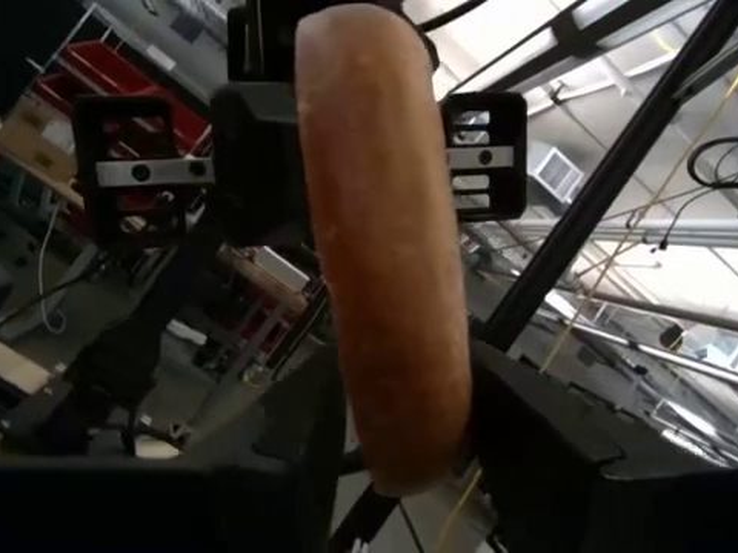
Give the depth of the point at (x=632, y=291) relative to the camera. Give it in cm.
424.9 cm from the camera.
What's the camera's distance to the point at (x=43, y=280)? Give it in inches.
Around 126.0 in.
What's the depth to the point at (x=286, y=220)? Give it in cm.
Approximately 17.9 cm.
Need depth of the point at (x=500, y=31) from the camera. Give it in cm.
The camera is 318.2 cm from the point at (x=500, y=31).
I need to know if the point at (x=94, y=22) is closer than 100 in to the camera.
No
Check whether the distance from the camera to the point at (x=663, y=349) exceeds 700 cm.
No
